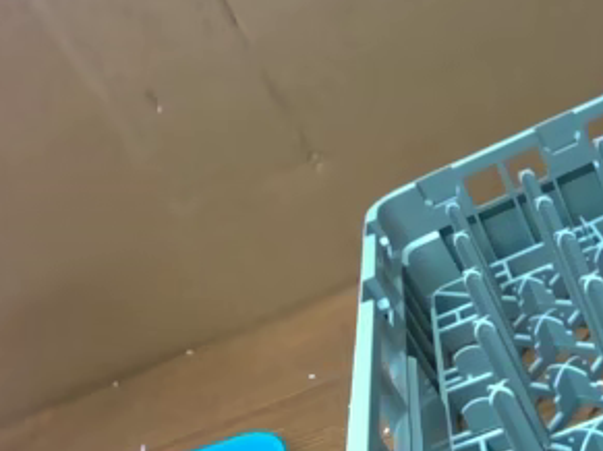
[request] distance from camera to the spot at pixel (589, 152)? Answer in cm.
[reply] 46 cm
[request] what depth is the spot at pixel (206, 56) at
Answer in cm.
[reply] 59 cm
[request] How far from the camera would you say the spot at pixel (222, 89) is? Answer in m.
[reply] 0.60 m
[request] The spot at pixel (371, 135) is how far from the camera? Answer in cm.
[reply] 59 cm
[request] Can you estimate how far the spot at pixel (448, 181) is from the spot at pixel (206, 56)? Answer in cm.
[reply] 24 cm
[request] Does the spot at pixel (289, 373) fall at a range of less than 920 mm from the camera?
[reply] yep
